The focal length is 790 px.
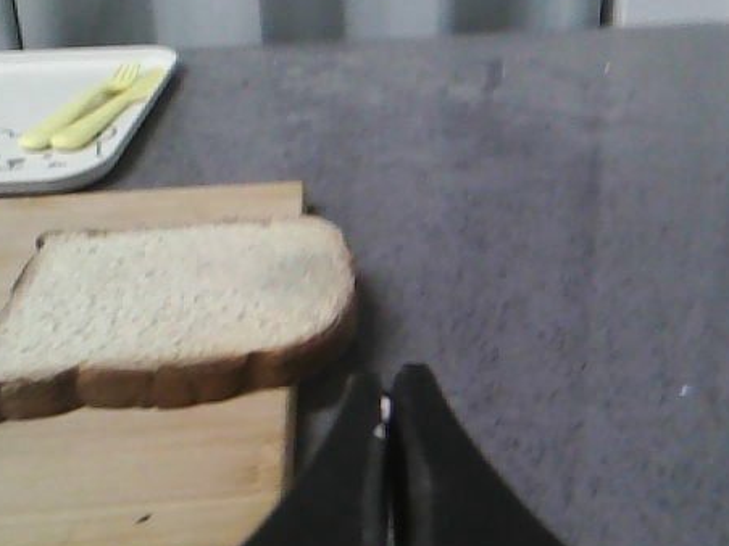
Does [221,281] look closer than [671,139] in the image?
Yes

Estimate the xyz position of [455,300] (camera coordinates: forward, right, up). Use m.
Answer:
(0.360, 0.041, -0.012)

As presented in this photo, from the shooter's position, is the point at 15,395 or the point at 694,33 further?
the point at 694,33

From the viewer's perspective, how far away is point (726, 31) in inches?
27.38

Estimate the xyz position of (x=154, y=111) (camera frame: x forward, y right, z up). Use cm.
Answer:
(59.2, -15.7, 12.1)

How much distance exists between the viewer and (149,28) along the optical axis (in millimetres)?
789

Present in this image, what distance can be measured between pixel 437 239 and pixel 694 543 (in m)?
0.199

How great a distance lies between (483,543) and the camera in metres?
0.072

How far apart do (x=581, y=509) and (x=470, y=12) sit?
1.996 feet

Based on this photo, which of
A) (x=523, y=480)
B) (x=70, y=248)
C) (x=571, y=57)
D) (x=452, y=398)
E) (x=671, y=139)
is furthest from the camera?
(x=571, y=57)

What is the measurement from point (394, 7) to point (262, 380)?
56.6 cm

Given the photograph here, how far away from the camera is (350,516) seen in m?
0.078

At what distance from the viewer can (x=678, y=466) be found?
0.271 metres

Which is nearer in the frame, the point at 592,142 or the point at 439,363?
the point at 439,363

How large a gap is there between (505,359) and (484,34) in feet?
1.608

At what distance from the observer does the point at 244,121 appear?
1.855 ft

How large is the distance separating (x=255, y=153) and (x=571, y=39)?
1.136ft

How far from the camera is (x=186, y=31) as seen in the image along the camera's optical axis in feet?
2.563

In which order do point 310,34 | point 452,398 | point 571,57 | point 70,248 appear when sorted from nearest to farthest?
point 452,398 < point 70,248 < point 571,57 < point 310,34

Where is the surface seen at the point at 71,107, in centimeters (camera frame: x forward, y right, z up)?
(57.1, -21.0, 11.9)

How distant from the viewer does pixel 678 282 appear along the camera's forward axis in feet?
1.189

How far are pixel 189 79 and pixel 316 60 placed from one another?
0.112 metres

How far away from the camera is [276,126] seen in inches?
21.91
